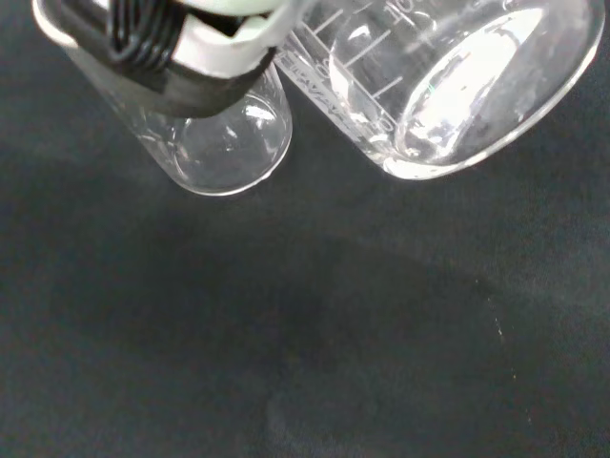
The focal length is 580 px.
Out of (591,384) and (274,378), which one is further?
(274,378)

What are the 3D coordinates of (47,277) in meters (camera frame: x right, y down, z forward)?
(-0.114, 0.021, 0.256)

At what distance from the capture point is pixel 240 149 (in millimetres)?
260

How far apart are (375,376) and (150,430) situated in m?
0.09

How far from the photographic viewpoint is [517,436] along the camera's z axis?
19.4cm

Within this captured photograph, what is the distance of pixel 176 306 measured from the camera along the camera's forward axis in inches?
9.37

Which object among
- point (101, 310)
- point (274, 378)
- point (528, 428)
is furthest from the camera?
point (101, 310)

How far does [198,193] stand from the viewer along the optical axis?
0.854ft

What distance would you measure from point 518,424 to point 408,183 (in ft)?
0.33

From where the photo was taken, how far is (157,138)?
0.782 ft

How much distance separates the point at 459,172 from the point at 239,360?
11.7cm

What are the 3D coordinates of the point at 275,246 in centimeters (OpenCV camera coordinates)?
(-1.3, 0.7, 24.2)

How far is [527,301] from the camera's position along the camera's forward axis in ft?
0.70

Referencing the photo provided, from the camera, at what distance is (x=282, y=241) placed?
24.2cm

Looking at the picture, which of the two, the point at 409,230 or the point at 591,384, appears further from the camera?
the point at 409,230

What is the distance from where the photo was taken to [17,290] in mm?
256

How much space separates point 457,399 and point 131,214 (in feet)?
0.52
